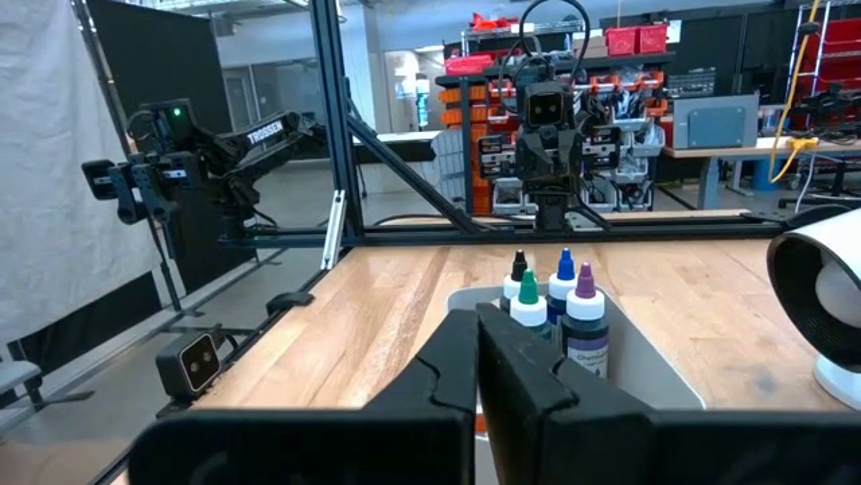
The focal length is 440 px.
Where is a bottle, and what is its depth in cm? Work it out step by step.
Location: (584, 328)
Edges: (563, 319), (603, 319)
Span in the image = 603 - 563 = 40 px
Actual span ≈ 2.9 cm
Distance = focal length · actual span / span in the image = 440 · 2.9 / 40 = 31.9 cm
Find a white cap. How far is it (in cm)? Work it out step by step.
Location: (528, 311)
Edges: (510, 311), (546, 313)
Span in the image = √((546 - 510)² + (313 - 311)²) = 36 px
Actual span ≈ 2.7 cm
Distance = focal length · actual span / span in the image = 440 · 2.7 / 36 = 33.0 cm
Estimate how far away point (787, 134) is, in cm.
208.8
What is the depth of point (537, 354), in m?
0.07
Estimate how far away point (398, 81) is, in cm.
448.2
